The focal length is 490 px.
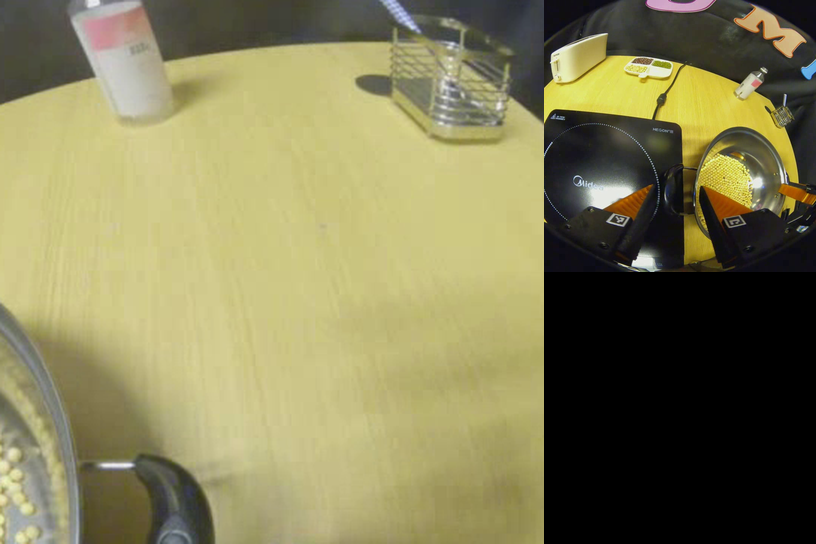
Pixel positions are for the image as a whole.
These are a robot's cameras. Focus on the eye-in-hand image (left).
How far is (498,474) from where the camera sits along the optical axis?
0.640 feet

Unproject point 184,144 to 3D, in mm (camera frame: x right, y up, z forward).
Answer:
(-68, 126, 396)

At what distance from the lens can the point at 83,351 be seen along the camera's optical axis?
0.249 meters

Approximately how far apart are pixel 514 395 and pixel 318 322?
11.7 centimetres

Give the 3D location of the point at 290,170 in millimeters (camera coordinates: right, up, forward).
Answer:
(17, 86, 357)

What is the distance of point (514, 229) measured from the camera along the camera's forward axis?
1.017ft

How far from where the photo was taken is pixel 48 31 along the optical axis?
498 mm

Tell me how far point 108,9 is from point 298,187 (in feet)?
0.794

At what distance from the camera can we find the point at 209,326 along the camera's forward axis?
26.0cm

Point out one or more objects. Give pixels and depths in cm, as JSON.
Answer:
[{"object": "yellow desk", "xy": [388, 384], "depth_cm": 23.1}]

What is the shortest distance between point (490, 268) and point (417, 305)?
65 mm

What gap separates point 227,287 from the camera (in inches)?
10.98

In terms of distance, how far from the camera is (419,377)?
0.233 m

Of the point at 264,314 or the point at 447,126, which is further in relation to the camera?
the point at 447,126

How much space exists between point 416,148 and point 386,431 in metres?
0.266

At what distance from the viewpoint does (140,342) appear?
0.253 metres

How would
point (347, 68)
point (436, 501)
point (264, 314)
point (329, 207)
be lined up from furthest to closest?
point (347, 68), point (329, 207), point (264, 314), point (436, 501)

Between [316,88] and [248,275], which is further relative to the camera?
[316,88]
